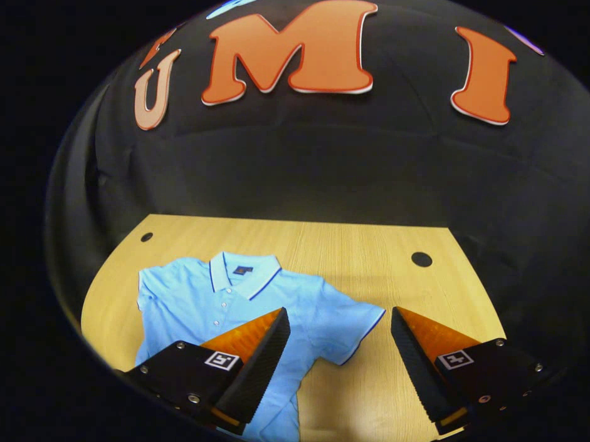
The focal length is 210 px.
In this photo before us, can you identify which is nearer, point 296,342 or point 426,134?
point 296,342

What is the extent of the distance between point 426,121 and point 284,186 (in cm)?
34.9

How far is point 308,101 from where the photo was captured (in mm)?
313

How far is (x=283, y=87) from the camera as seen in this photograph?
30.1cm

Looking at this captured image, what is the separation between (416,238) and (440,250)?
2.80 inches

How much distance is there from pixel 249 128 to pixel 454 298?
55.8 cm

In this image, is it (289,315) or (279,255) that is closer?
(289,315)

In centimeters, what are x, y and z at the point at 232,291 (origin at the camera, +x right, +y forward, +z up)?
(-12.5, 34.7, -14.7)

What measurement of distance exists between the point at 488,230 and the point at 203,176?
2.640ft

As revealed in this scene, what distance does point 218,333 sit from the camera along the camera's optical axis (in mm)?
261

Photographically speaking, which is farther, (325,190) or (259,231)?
(259,231)

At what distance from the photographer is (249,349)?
0.291 feet

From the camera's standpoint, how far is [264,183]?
0.477 meters

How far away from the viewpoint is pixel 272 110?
1.117 feet

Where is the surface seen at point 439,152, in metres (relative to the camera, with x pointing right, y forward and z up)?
(0.281, 0.303, 0.164)

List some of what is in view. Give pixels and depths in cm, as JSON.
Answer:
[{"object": "shirt", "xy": [217, 302], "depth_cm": 32.6}]

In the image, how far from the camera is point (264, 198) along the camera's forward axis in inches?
20.14

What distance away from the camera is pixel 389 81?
0.242m
